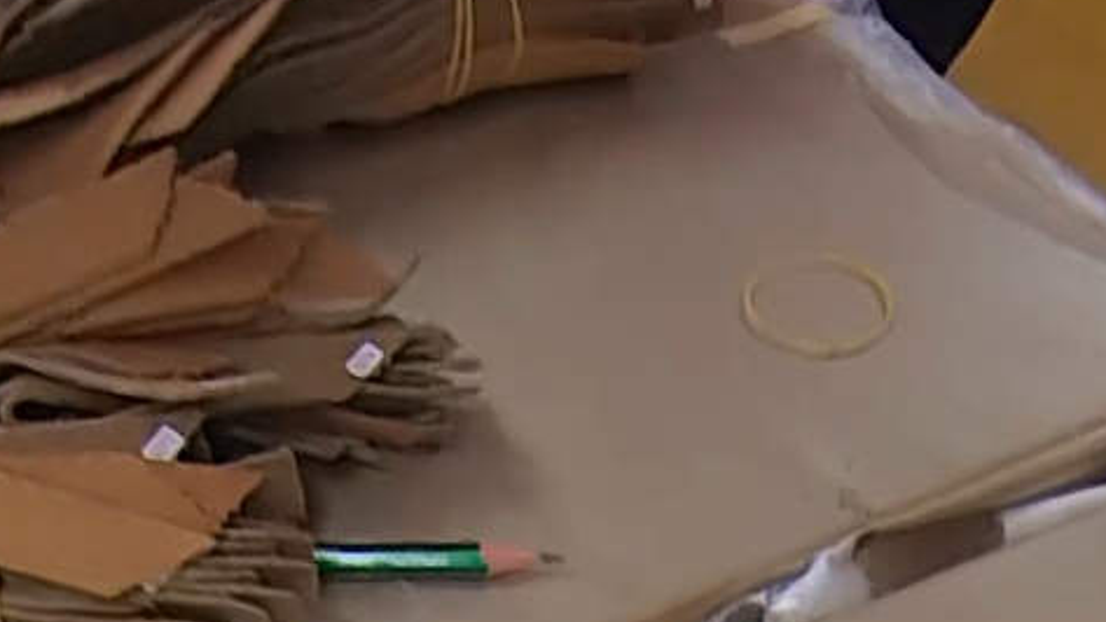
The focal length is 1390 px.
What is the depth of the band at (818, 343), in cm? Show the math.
Opposite edges: (737, 306), (894, 306)
Actual span ≈ 4.1 cm
Apparent span = 894 - 737 = 157 px
Distance from the camera = focal length · actual span / apparent span = 1390 · 4.1 / 157 = 36.3 cm
